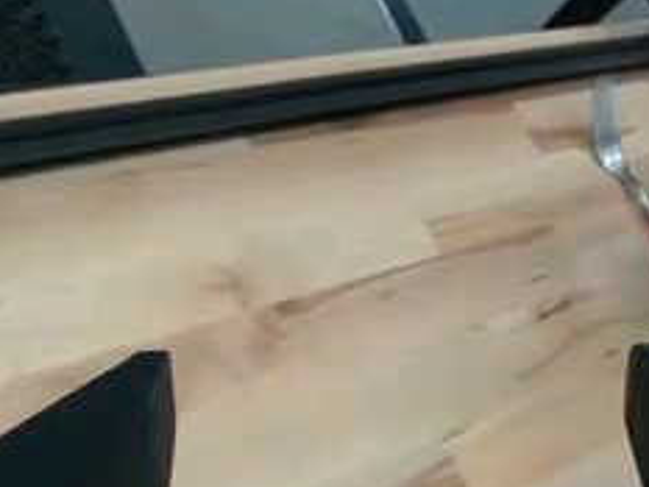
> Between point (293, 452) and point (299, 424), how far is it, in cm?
1.4 cm
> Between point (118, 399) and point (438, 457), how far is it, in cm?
38.1 cm
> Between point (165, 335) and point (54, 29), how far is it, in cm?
49.2 cm
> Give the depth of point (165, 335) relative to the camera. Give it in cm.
42.0 cm
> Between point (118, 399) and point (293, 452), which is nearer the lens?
point (118, 399)
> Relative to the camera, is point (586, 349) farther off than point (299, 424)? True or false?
true
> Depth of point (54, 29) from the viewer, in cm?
81.5 cm
